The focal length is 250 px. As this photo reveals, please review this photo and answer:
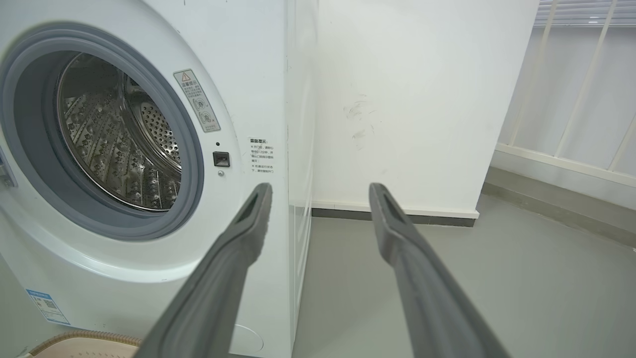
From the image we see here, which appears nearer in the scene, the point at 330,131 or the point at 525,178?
the point at 330,131

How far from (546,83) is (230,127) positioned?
63.12 inches

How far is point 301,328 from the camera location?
622 mm

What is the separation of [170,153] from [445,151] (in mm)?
952

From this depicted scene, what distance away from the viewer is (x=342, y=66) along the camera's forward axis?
2.769ft

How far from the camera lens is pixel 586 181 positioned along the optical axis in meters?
1.185

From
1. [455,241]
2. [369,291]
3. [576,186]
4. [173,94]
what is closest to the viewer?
[173,94]

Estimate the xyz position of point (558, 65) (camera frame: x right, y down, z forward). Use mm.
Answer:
(1192, -540, 1144)

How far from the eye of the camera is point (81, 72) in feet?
1.679

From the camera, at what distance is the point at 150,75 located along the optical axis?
0.312 meters

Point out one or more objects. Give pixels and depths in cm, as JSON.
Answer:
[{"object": "white wall", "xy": [398, 100], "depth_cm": 87.2}]

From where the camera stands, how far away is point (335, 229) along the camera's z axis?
1.009 meters

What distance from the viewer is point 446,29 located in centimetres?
77.1

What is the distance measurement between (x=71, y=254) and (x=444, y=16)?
1140 millimetres

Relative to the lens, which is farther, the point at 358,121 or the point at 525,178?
the point at 525,178

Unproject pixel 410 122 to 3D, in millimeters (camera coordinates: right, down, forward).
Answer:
(344, -196, 898)

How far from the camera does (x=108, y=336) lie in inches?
17.08

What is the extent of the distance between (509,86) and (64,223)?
4.148 feet
